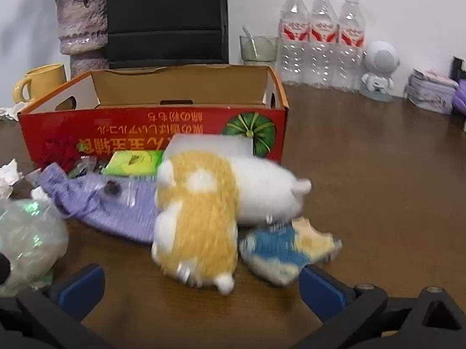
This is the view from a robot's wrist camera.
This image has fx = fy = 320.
> How much is the width of the yellow plush toy (centimeters)? Digits only.
5.3
> In terms of depth, which comes first from the camera: the yellow plush toy or the green packet?
yellow plush toy
> Find the distance between the green packet at (125, 163) and the yellow plush toy at (197, 195). (Unit: centimeters) Digits only.
14.7
